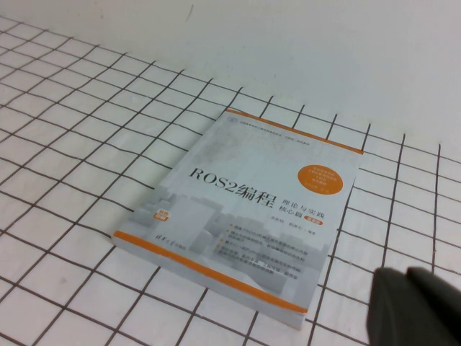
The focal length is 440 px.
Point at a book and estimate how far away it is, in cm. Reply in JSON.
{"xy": [252, 217], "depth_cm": 44.3}
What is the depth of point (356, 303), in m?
0.404
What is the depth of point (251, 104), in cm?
63.3
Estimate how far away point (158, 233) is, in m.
0.414
